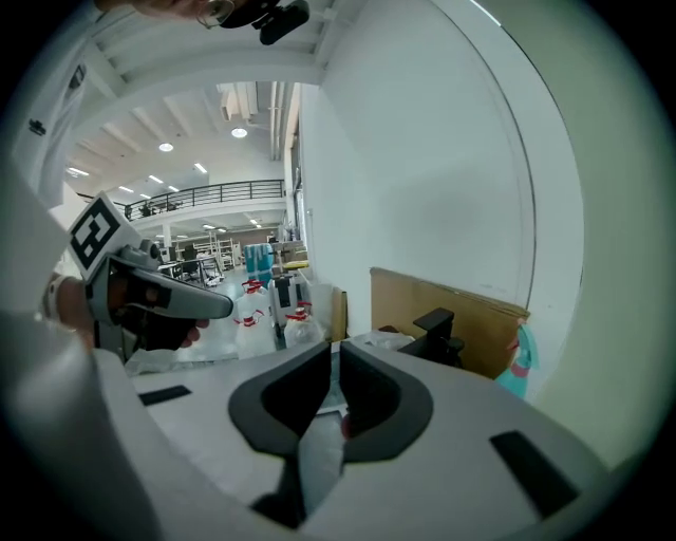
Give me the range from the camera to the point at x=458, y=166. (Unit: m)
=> around 0.30 m
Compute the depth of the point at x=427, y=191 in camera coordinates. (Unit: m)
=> around 0.41 m
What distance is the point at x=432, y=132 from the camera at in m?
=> around 0.34 m
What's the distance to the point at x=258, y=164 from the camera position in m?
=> around 5.04 m
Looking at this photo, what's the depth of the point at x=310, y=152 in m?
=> around 1.67 m
